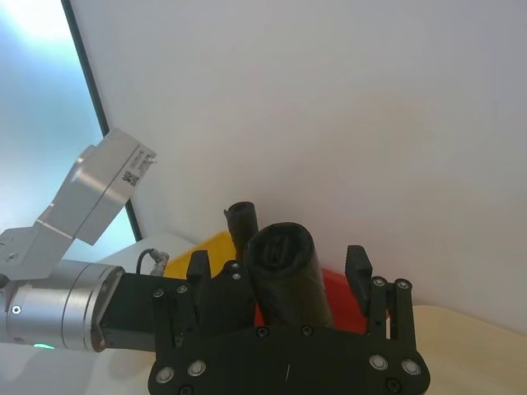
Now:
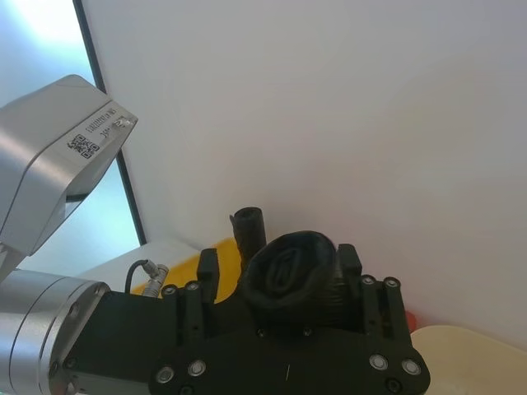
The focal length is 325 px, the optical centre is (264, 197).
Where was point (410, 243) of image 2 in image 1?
[391, 231]
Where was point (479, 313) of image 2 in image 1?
[454, 292]
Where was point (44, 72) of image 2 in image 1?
[35, 72]
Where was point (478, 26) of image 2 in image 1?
[445, 34]
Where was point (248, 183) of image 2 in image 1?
[240, 179]
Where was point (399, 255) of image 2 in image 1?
[382, 243]
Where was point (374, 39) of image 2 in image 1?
[354, 44]
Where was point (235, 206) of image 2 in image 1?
[227, 203]
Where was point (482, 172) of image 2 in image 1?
[452, 165]
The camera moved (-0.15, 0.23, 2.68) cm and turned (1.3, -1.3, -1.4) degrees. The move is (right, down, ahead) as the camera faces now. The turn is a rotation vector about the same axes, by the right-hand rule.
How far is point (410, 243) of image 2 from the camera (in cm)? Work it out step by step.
Match in image 1: (391, 231)
Lens distortion: small
Without the rotation = (391, 231) rotated by (-1.3, 1.3, 1.4) degrees = (399, 242)
Parallax in x = 399 - 410 = -11 px
Pixels from centre = 399 - 264 = 135 px
Depth = (focal length * move right - pixels from centre * move ahead) / parallax = (325 * (-0.15) - 135 * 2.68) / (-11) = (-48.75 - 361.8) / (-11) = -410.55 / (-11) = 37.3 cm
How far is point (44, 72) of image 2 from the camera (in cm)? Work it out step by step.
Match in image 1: (35, 72)
Lens distortion: small
Without the rotation = (35, 72) rotated by (-1.3, 1.3, 1.4) degrees = (51, 77)
Parallax in x = 51 - 44 = 7 px, too small to triangulate
Depth by eye ~ 77.9 cm
